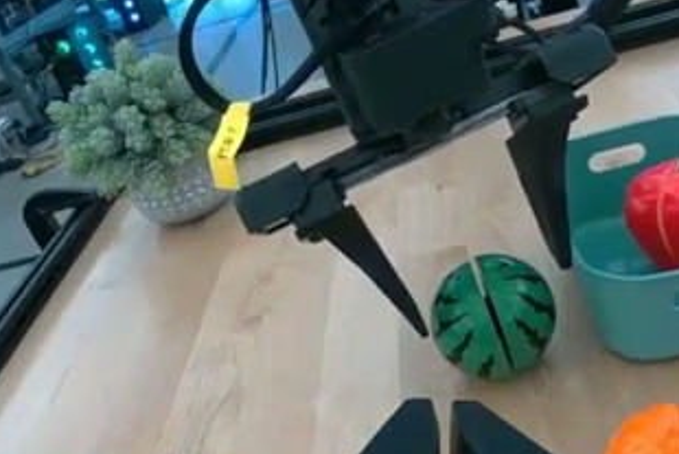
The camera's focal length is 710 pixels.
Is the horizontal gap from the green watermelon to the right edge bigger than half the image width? no
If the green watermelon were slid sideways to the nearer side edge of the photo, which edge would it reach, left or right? right
